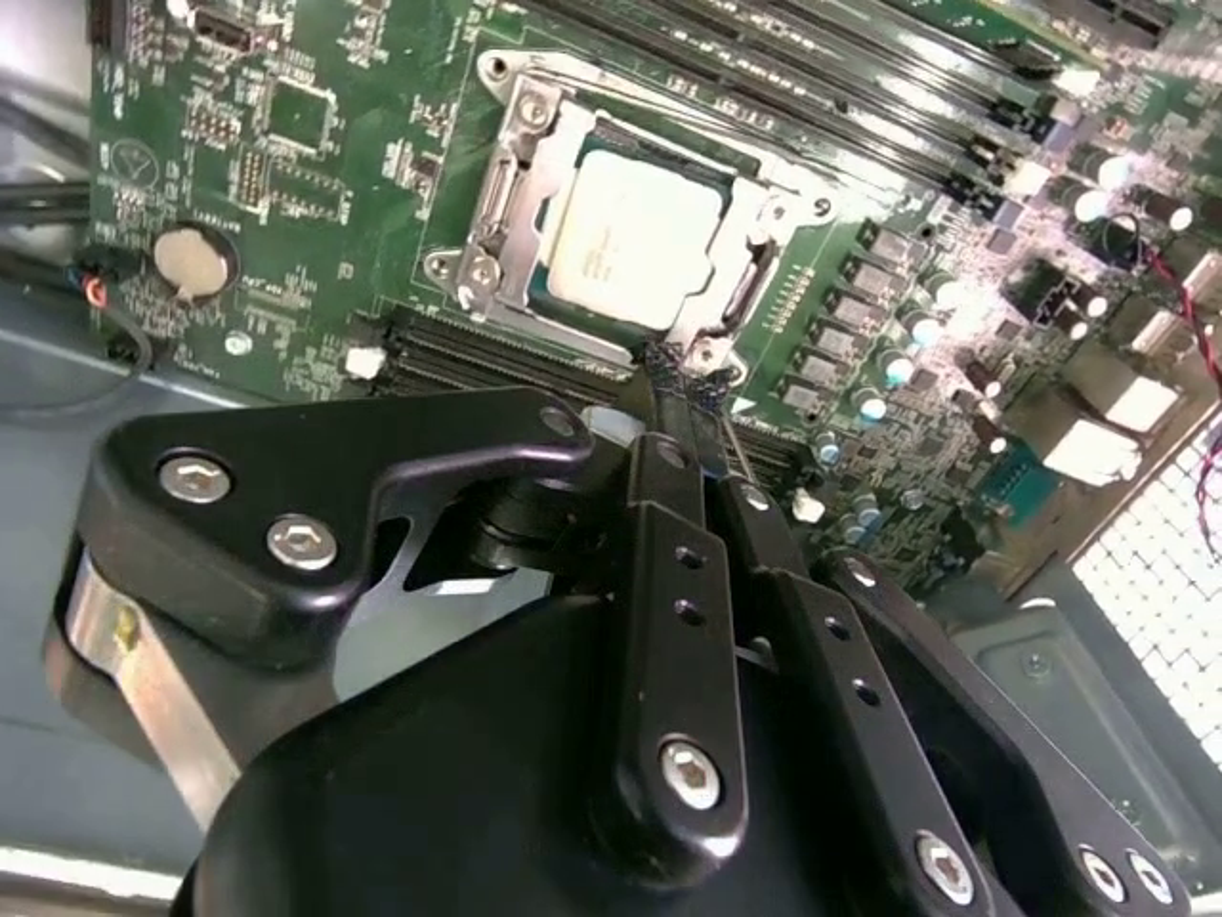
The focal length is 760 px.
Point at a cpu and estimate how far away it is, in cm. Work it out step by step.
Location: (631, 230)
Edges: (563, 214), (709, 271)
Span in pixels = √((709 − 563)² + (271 − 214)²) = 157 px
True span ≈ 4.3 cm
Depth = focal length × true span / span in pixels = 760 × 4.3 / 157 = 20.8 cm
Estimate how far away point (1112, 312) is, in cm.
22.5
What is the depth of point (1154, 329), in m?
0.214
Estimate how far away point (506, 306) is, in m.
0.222
